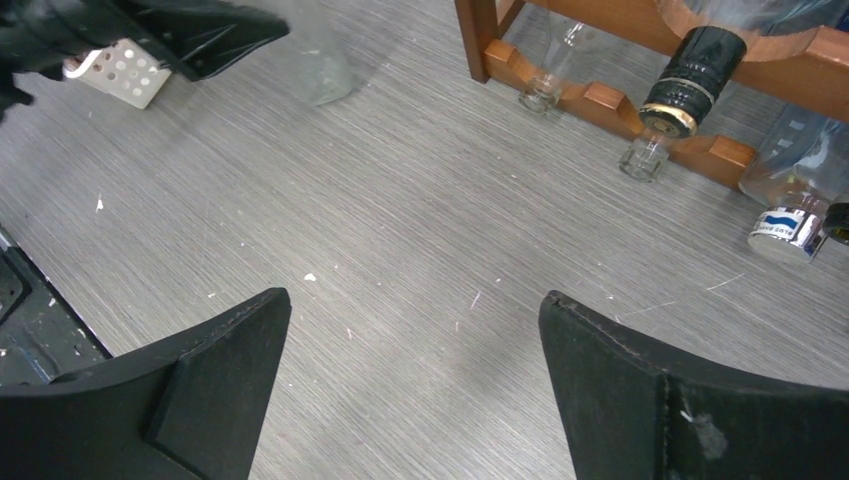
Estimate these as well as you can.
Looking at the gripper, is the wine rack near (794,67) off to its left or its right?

right

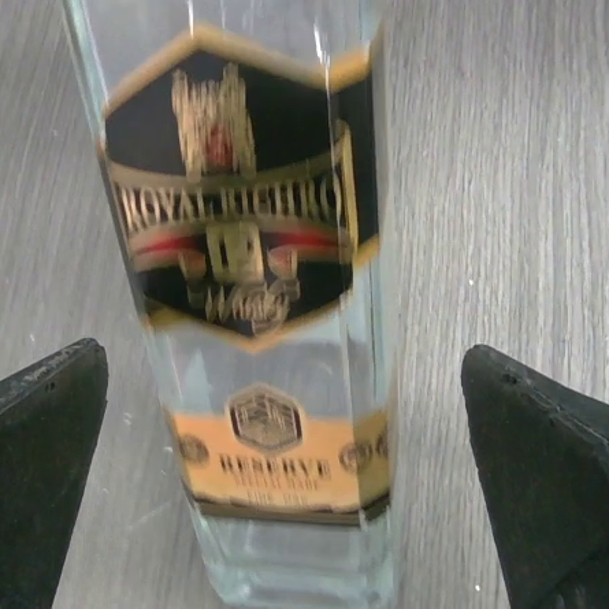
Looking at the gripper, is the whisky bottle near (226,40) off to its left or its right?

left

